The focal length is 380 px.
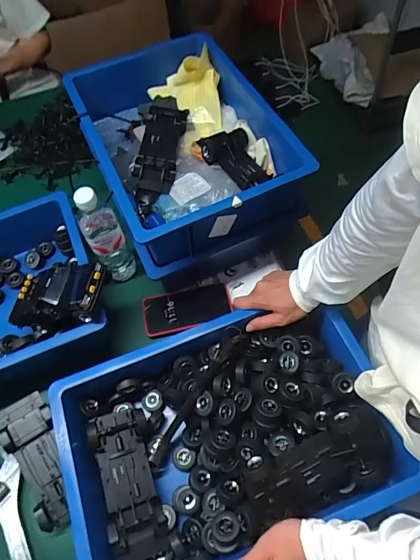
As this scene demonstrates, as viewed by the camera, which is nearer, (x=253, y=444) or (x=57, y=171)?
(x=253, y=444)

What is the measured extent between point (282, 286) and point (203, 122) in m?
0.402

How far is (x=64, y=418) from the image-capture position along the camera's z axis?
1.828 ft

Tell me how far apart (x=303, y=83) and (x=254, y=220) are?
1.785 metres

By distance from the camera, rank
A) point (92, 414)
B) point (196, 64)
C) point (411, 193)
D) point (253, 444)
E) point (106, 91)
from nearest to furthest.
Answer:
point (411, 193)
point (253, 444)
point (92, 414)
point (196, 64)
point (106, 91)

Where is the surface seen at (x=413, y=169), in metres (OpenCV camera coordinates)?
(0.174, -0.095, 0.329)

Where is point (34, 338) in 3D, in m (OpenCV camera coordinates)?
(-0.311, 0.104, 0.683)

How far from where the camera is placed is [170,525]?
552 millimetres

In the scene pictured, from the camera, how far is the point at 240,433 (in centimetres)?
55.7

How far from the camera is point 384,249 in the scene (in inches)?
17.37

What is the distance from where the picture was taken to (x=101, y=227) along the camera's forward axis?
67.8 cm

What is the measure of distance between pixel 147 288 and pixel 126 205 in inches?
8.52

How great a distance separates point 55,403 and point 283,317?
359mm

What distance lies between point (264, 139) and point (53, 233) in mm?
465

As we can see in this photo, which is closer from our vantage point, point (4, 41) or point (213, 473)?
point (213, 473)

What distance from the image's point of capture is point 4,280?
2.561 ft

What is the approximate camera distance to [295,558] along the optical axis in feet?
1.378

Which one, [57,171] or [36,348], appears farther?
[57,171]

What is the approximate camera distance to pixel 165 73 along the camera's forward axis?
819 mm

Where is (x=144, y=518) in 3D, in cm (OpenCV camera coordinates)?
(-9.0, 32.9, 53.0)

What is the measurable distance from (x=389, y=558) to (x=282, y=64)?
7.612 feet

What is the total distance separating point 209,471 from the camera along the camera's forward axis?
0.557 meters

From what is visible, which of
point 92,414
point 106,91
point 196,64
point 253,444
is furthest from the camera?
point 106,91
